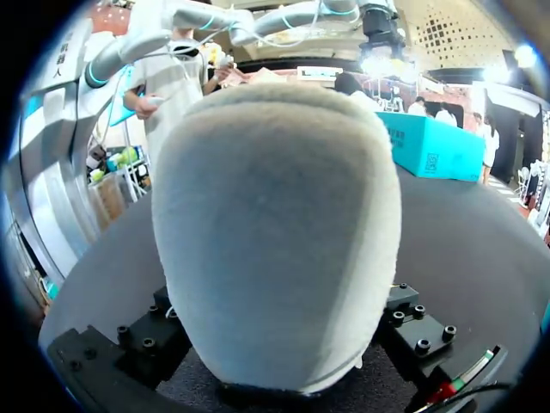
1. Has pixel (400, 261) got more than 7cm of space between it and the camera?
Yep.
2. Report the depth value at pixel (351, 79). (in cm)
Approximately 96.4cm.
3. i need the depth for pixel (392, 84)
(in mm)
Approximately 3637mm.
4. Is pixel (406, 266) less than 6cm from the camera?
Nope.
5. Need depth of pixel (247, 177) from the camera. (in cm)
Approximately 3.6cm.
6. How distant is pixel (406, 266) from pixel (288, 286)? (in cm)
Approximately 15.2cm.
